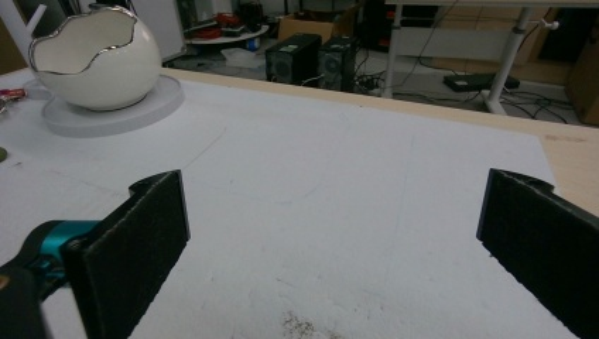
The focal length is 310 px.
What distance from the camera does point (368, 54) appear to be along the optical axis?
261.6 centimetres

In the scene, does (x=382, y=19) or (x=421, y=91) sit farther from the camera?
(x=382, y=19)

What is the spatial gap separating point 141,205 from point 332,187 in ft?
0.697

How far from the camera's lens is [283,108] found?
392 millimetres

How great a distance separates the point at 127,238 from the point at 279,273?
0.151m

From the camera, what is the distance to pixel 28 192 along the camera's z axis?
27.1 cm

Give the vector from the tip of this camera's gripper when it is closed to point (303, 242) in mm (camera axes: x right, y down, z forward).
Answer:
(-6, 46, 108)

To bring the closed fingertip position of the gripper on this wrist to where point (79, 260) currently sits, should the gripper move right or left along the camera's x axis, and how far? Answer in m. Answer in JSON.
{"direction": "left", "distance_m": 0.045}

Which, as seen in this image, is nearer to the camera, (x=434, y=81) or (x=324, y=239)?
(x=324, y=239)

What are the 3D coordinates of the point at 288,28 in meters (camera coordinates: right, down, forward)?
(-0.082, -1.120, 2.449)

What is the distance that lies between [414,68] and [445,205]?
2.328m

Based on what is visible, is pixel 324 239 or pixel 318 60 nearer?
pixel 324 239

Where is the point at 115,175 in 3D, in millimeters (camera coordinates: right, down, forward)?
(-174, 7, 289)

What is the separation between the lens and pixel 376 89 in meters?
1.987

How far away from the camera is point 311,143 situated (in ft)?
1.066

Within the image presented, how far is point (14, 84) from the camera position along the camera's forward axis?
1.585 ft

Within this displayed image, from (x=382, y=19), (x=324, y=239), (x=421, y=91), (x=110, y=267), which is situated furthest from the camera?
(x=382, y=19)

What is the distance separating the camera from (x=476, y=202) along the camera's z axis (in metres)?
0.250

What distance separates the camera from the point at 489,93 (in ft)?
5.594

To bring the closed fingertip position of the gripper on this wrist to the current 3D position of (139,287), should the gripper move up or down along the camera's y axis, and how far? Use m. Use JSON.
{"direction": "down", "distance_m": 0.019}

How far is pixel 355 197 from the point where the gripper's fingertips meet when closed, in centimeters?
15.1

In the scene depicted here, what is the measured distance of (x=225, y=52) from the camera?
105.20 inches

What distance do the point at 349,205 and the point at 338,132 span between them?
0.117 metres

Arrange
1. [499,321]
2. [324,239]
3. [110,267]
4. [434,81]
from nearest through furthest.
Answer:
[110,267] → [499,321] → [324,239] → [434,81]

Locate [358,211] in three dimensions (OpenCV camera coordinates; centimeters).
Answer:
(4.7, 3.4, 24.5)

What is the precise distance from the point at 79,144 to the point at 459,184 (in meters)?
0.389

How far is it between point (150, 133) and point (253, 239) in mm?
209
